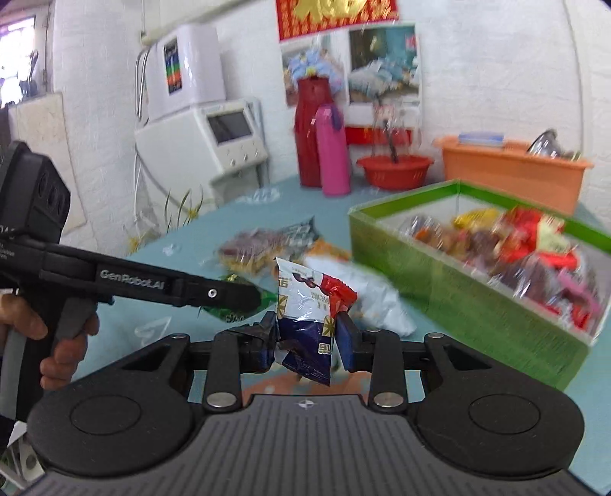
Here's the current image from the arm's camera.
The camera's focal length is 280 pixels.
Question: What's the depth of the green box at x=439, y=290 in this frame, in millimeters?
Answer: 212 mm

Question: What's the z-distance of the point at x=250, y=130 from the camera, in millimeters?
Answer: 835 mm

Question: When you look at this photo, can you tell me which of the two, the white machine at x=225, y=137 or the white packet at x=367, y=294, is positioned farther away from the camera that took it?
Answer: the white machine

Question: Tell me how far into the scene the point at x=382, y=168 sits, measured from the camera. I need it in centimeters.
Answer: 56.8 cm

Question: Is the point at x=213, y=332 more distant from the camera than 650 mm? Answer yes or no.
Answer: no

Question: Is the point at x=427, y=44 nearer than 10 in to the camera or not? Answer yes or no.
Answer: no

